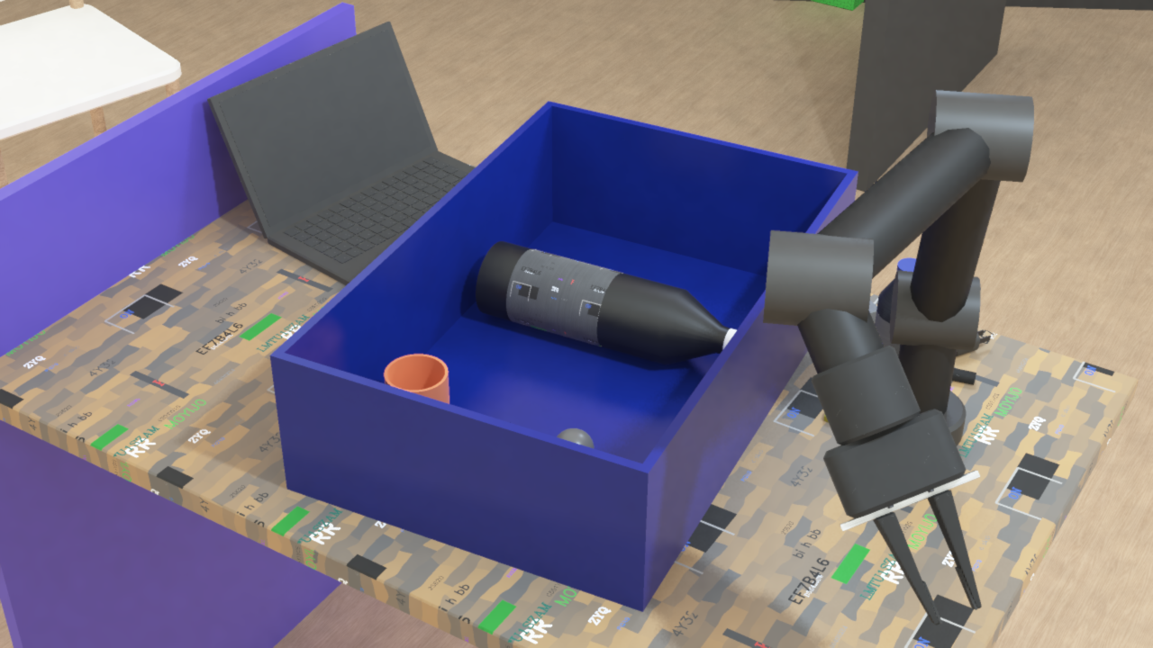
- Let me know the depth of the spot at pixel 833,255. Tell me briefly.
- Roughly 1.28 metres from the viewpoint.
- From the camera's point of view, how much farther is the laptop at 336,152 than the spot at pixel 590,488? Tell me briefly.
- The laptop at 336,152 sits 0.65 metres further back.
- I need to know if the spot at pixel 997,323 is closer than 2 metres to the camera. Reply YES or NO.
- NO
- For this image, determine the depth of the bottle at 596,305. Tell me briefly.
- Looks like 1.81 metres.
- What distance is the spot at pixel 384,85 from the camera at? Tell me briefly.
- I'd say 2.17 metres.
